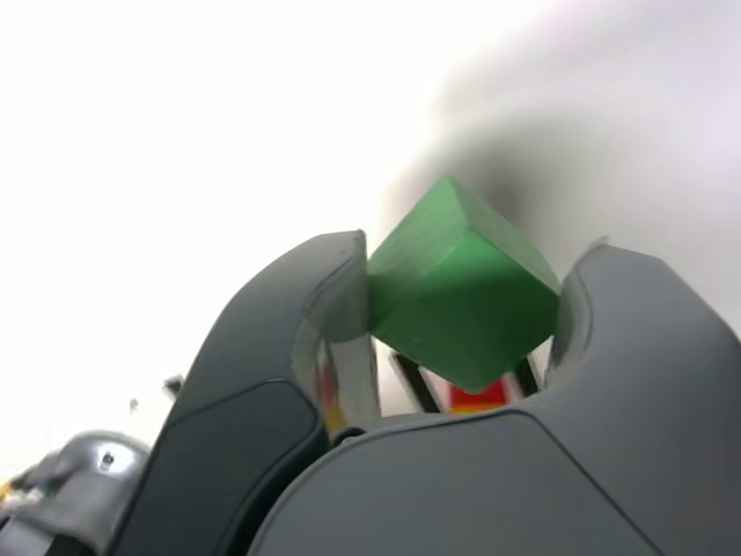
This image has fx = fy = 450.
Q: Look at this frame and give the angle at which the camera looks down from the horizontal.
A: 62°
